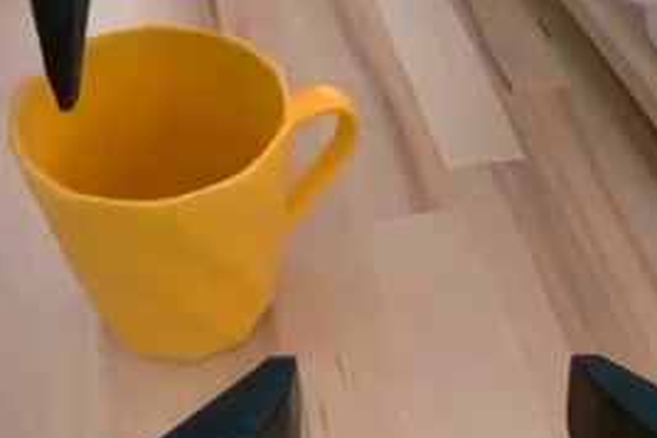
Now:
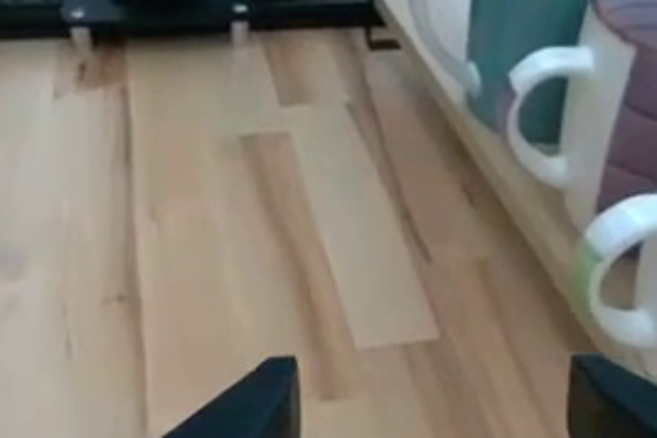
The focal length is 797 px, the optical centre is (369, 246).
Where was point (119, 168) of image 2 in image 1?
[203, 7]
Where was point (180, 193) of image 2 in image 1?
[265, 29]
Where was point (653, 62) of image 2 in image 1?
out of view
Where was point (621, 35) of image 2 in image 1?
out of view
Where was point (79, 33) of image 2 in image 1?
out of view
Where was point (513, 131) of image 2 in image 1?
out of view
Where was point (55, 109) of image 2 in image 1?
out of view
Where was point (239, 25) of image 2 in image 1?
out of view
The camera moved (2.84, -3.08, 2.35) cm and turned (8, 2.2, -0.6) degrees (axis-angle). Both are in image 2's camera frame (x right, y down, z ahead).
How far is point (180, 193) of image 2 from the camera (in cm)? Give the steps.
Match in image 1: (265, 29)
Lens distortion: small
Without the rotation = (265, 29) rotated by (-8, -2.2, 0.6) degrees = (239, 143)
Disparity in x = 239 - 180 = 59 px
Pixels from centre = 239 - 369 = -130 px
Depth = (focal length * move right - pixels from centre * move ahead) / disparity = (797 * 2.84 - (-130) * 2.35) / 59 = (2263.48 - (-305.5)) / 59 = 2568.98 / 59 = 43.5 cm
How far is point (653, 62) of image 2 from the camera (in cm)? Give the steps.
Match in image 1: out of view, so can't triangulate
Depth: about 28.9 cm
